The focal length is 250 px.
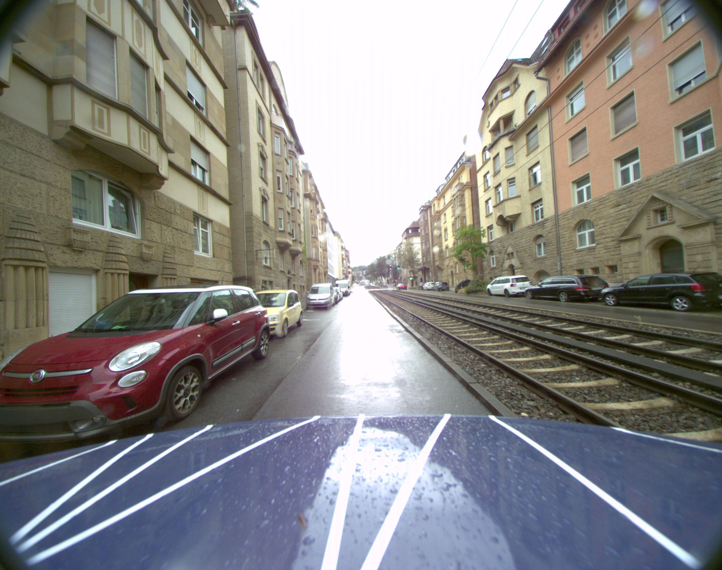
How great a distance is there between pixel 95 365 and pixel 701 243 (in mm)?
20938

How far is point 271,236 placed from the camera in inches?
775

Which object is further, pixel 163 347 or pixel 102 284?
pixel 102 284

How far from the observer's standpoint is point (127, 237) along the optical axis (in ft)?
25.3

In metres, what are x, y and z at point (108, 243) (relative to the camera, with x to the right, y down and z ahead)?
(-6.87, -1.19, 6.87)

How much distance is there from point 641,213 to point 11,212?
24540mm

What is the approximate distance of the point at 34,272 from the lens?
513 centimetres

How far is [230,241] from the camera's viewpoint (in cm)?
1627

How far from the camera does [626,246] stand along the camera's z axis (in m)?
15.2

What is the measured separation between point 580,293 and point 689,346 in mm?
9584

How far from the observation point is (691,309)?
398 inches

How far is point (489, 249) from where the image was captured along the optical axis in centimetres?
3167

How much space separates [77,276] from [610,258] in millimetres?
25283

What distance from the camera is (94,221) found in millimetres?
7092

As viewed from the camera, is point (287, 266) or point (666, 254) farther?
point (287, 266)

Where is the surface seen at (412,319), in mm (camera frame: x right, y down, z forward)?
(2281, 1452, 11530)

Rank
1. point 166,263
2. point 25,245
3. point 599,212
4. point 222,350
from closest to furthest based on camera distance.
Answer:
1. point 222,350
2. point 25,245
3. point 166,263
4. point 599,212

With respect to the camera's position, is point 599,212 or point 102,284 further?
point 599,212

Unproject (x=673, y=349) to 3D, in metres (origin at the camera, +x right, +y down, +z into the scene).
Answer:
(6.77, 1.33, 5.52)

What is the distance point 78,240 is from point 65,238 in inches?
9.7

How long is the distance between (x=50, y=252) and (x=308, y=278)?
85.7ft

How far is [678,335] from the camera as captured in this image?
6.08 metres

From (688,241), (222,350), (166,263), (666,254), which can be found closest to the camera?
(222,350)
